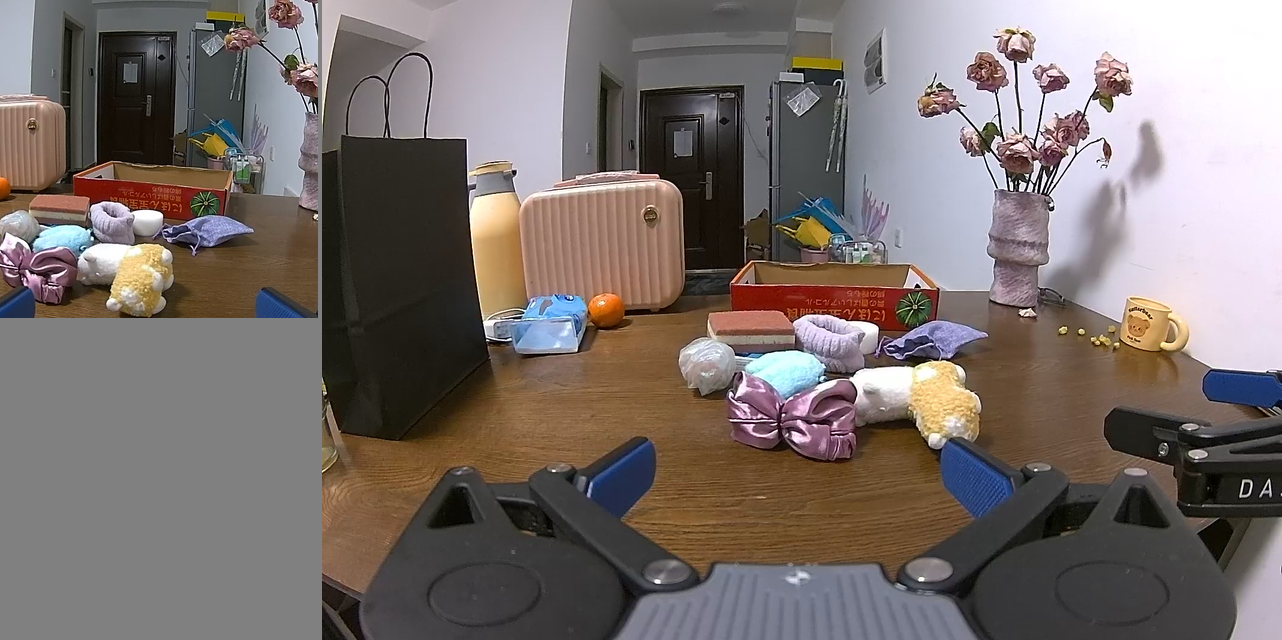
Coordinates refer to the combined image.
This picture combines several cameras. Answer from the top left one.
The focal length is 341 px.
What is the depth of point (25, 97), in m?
0.847
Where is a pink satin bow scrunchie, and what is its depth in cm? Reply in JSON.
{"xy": [36, 267], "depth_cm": 37.8}
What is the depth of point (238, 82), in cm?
307.8
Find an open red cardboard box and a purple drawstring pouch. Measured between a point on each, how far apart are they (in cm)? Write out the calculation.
Open red cardboard box: at (153, 192), depth ≈ 67.4 cm
Purple drawstring pouch: at (207, 230), depth ≈ 55.4 cm
Offset across the image ≈ 11.1 cm
Depth offset = 67.4 − 55.4 = 12.0 cm
Straight-line distance = √(offset across the image² + depth offset²) = √(11.1² + 12.0²) = 16.3 cm
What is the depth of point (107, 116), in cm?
502.9
